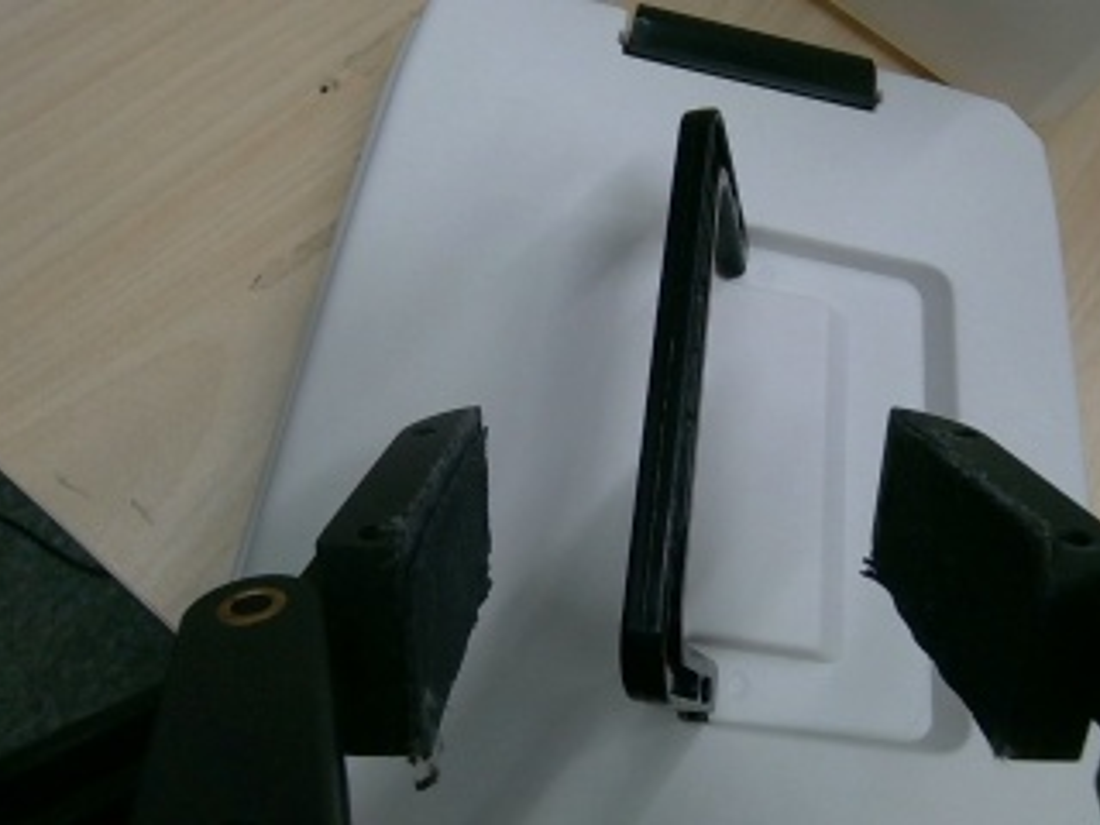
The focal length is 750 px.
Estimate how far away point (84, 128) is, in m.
0.187
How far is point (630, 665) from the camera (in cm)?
10.6
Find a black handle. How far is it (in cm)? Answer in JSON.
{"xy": [665, 668], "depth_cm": 10.7}
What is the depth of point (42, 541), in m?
0.735
